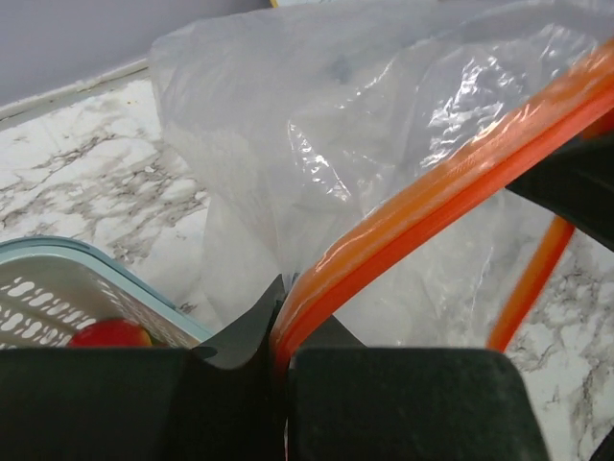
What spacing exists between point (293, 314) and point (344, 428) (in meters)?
0.068

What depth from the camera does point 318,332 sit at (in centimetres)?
8.7

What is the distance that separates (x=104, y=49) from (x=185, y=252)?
1.029 ft

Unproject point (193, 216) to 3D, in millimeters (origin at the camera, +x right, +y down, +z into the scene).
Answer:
(-139, -23, 445)

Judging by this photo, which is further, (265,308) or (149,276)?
(149,276)

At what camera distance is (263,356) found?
7.4 cm

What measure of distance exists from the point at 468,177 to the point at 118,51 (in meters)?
0.578

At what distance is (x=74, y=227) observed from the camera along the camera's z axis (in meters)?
0.421

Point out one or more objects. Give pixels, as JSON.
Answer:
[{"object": "orange zipper strip", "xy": [450, 181]}]

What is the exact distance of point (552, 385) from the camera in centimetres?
41.7

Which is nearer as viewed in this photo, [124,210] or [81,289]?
[81,289]

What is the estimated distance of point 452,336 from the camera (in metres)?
0.426

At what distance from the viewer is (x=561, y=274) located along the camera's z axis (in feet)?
1.575

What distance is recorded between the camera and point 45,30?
0.444 metres

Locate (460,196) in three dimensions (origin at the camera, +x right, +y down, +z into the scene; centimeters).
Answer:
(3.7, -1.0, 9.2)

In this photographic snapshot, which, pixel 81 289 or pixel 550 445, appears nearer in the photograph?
pixel 81 289

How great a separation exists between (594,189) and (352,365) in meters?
0.170

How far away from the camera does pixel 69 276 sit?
25.9 centimetres
